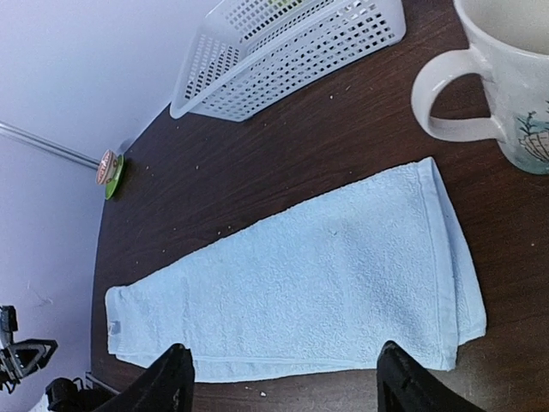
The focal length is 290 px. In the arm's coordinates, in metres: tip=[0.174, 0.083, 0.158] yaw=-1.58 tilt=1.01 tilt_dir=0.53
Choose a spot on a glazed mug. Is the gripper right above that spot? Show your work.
Glazed mug: pixel (506, 77)
Spot straight below the gripper: (407, 330)
Gap right in the image ≈ 0.106 m
Gap up in the image ≈ 0.106 m
Image right, in the arm's axes = (cos(yaw), sin(yaw)) = (cos(-1.58), sin(-1.58)) = (-0.009, -1.000)
Image up, in the arm's axes = (-sin(yaw), cos(yaw)) = (1.000, -0.009)
Move = gap right × image right + gap up × image up = 0.106 × (-0.009, -1.000) + 0.106 × (1.000, -0.009) = (0.105, -0.107) m
Goal = tip + move = (0.174, 0.083) + (0.105, -0.107) = (0.279, -0.024) m
Length of the move = √(0.105² + (-0.107)²) = 0.150 m
Lined up (within 0.02 m)? 0.150 ≥ 0.02, so no
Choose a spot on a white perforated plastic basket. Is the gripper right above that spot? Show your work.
White perforated plastic basket: pixel (282, 60)
Spot straight below the gripper: (407, 330)
Gap right in the image ≈ -0.062 m
Gap up in the image ≈ 0.274 m
Image right, in the arm's axes = (cos(yaw), sin(yaw)) = (cos(-1.58), sin(-1.58)) = (-0.009, -1.000)
Image up, in the arm's axes = (-sin(yaw), cos(yaw)) = (1.000, -0.009)
Move = gap right × image right + gap up × image up = -0.062 × (-0.009, -1.000) + 0.274 × (1.000, -0.009) = (0.275, 0.060) m
Goal = tip + move = (0.174, 0.083) + (0.275, 0.060) = (0.449, 0.143) m
Length of the move = √(0.275² + 0.060²) = 0.281 m
Lined up (within 0.02 m)? 0.281 ≥ 0.02, so no
